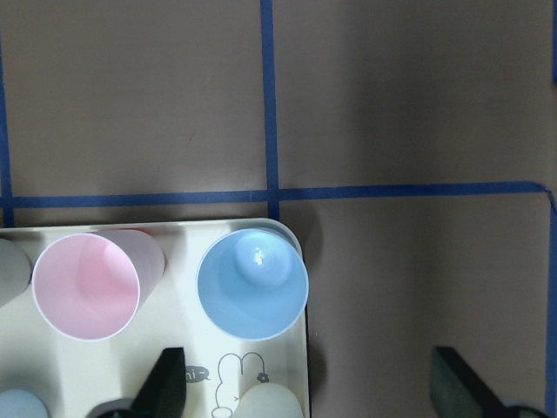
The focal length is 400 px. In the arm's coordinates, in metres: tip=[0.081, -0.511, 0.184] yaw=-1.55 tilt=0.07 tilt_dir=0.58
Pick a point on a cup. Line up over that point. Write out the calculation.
Cup: pixel (91, 280)
Going straight down, the gripper lands at: (307, 285)
Error right in the picture ≈ -0.175 m
Error up in the picture ≈ -0.005 m
Picture right, in the arm's axes = (cos(yaw), sin(yaw)) = (cos(-1.55), sin(-1.55)) = (0.021, -1.000)
Picture up, in the arm's axes = (-sin(yaw), cos(yaw)) = (1.000, 0.021)
Move = error right × picture right + error up × picture up = -0.175 × (0.021, -1.000) + (-0.005) × (1.000, 0.021) = (-0.009, 0.175) m
Target = tip + move = (0.081, -0.511) + (-0.009, 0.175) = (0.072, -0.336) m
Length of the move = √((-0.009)² + 0.175²) = 0.175 m
Lined up before moving (within 0.02 m)? 0.175 ≥ 0.02, so no
